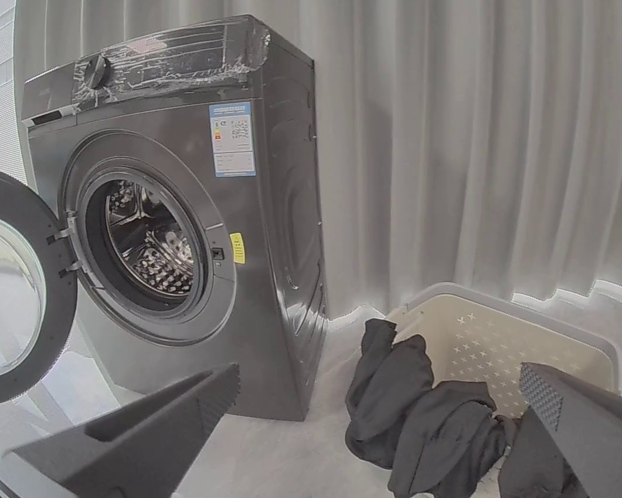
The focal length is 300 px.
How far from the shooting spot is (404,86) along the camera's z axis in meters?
0.726

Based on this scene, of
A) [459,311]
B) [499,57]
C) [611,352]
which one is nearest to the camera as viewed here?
[611,352]

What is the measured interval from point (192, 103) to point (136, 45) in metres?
0.157

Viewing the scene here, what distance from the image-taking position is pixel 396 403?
1.268ft

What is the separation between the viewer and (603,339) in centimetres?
34.4

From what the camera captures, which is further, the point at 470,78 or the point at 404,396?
the point at 470,78

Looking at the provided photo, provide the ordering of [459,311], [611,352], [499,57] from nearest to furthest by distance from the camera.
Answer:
[611,352]
[459,311]
[499,57]

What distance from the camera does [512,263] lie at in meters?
0.867

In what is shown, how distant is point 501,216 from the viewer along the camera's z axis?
2.772 feet

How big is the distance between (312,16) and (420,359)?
0.844 m

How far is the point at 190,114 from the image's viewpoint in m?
0.441

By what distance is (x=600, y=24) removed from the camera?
19.71 inches

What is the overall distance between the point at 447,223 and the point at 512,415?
1.911ft

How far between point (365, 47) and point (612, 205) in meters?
0.995

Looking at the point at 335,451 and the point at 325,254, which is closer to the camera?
the point at 335,451

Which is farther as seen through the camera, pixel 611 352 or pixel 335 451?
pixel 335 451

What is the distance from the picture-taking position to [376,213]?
0.918m

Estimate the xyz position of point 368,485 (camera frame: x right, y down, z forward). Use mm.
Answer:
(94, 498, 548)

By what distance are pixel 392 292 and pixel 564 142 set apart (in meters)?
0.757

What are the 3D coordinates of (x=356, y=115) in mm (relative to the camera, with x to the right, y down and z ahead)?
(122, -390, 832)

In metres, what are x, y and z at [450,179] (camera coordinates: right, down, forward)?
(0.414, -0.205, 0.831)

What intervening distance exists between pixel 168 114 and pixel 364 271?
774 mm

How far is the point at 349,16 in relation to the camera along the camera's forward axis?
2.296ft
